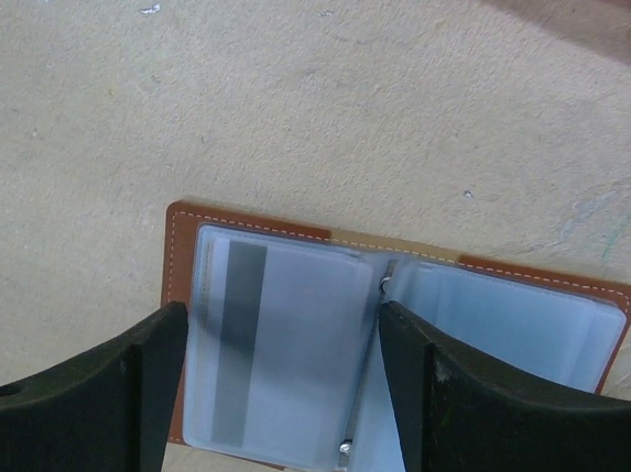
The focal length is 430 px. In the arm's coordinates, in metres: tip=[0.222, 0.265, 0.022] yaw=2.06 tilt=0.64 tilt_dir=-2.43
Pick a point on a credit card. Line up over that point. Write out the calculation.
Credit card: pixel (267, 375)
Where the gripper would land: (284, 308)
Gap right in the picture ≈ -0.007 m
Gap up in the picture ≈ -0.028 m
Picture right, in the arm's axes = (cos(yaw), sin(yaw)) = (cos(2.06), sin(2.06)) = (-0.470, 0.883)
Picture up, in the arm's axes = (-sin(yaw), cos(yaw)) = (-0.883, -0.470)
Move = gap right × picture right + gap up × picture up = -0.007 × (-0.470, 0.883) + (-0.028) × (-0.883, -0.470) = (0.028, 0.007) m
Target = tip + move = (0.222, 0.265) + (0.028, 0.007) = (0.250, 0.272) m
Distance to move = √(0.028² + 0.007²) = 0.029 m
Lined up already (within 0.02 m)? 0.029 ≥ 0.02, so no
